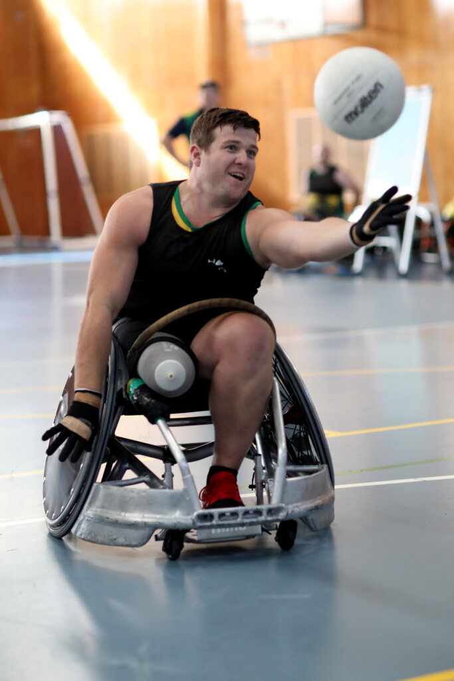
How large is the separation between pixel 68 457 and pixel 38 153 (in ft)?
132

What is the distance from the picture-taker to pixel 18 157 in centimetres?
4494

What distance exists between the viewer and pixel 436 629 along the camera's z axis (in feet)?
13.9

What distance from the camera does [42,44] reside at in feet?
146

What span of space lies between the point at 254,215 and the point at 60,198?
3970 cm

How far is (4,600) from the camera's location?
4.71 metres

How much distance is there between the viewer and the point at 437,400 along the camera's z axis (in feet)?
31.5

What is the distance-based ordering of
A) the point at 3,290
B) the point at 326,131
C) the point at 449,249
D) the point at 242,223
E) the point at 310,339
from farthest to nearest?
1. the point at 326,131
2. the point at 449,249
3. the point at 3,290
4. the point at 310,339
5. the point at 242,223

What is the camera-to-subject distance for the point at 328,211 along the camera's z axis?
25.1 m

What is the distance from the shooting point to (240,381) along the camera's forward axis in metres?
5.40

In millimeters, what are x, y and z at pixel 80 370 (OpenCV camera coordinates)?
(-407, 84, 5457)

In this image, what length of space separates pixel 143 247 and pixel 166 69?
34685 mm

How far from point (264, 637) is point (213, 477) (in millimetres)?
1334

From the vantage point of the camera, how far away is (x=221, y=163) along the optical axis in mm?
5695

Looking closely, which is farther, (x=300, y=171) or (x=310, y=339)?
(x=300, y=171)

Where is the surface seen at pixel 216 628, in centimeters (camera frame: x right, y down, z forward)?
(-2, 63, 429)

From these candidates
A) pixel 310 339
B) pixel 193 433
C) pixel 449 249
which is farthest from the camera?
pixel 449 249

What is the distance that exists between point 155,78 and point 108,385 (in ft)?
116

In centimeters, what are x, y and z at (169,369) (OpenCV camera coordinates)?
(-16, 8, 534)

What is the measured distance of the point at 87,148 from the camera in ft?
144

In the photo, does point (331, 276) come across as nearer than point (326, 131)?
Yes

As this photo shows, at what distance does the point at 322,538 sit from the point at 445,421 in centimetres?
313

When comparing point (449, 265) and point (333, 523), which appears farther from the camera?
point (449, 265)
